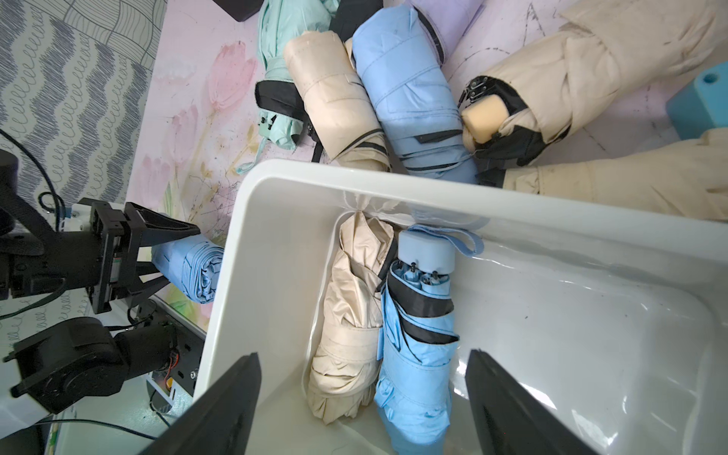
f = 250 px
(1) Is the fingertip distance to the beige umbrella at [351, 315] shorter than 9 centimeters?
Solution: no
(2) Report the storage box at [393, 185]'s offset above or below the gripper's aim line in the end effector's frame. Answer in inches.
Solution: 1.9 inches up
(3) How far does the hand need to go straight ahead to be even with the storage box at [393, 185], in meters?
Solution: 0.056 meters
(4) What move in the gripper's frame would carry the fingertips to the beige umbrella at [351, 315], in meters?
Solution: 0.009 meters to the left, then 0.078 meters down, then 0.102 meters forward
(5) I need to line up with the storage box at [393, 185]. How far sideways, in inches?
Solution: 0.6 inches to the right
